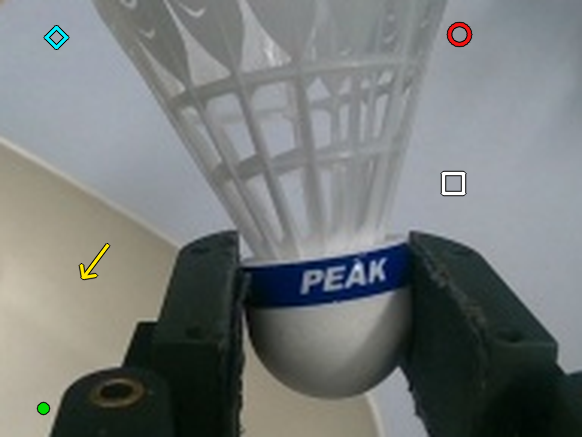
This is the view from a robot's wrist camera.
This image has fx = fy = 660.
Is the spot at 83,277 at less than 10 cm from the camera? No
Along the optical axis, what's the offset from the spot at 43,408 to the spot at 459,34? About 12.2 cm
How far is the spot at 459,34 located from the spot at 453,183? About 11.2 cm
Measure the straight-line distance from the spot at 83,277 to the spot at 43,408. About 7.2 cm
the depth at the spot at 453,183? About 37.9 cm
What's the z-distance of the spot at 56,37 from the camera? About 42.8 cm
